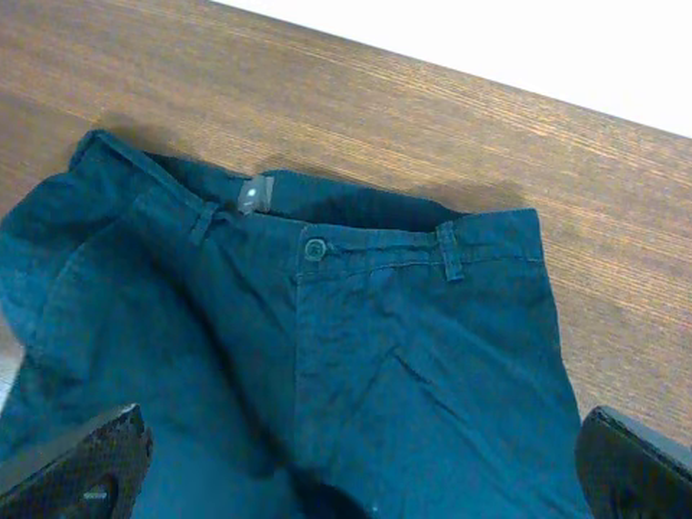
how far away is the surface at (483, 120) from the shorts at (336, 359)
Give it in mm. Estimated: 233 mm.
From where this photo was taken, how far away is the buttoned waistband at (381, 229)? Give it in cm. Somewhere near 35.7 cm.
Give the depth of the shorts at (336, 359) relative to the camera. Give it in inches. About 14.0 in.
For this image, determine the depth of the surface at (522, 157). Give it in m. Close to 0.381 m.
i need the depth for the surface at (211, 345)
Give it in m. Estimated at 0.373 m.
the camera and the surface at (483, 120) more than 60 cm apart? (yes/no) no
